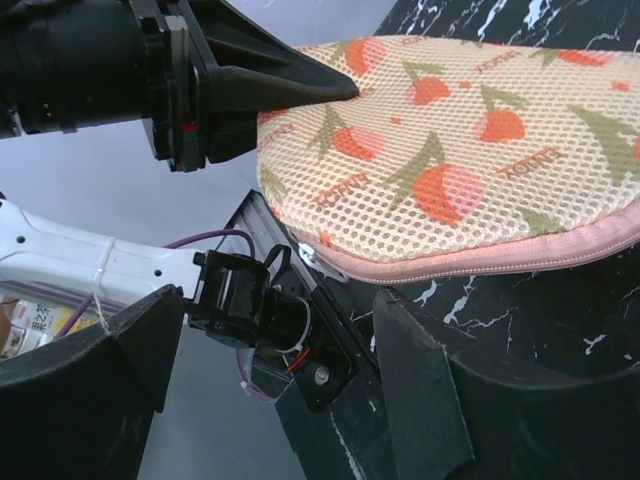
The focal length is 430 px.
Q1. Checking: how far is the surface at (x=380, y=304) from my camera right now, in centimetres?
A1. Roughly 13.9 centimetres from the viewpoint.

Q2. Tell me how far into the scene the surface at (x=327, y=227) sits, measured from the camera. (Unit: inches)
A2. It's 6.2 inches away.

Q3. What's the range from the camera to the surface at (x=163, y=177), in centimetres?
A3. Approximately 65.2 centimetres.

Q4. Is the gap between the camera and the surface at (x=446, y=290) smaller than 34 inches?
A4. Yes

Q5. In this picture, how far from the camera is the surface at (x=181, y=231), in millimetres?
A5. Estimated at 712 millimetres.

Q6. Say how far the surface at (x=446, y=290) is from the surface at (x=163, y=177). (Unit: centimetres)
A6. I get 46.3 centimetres.

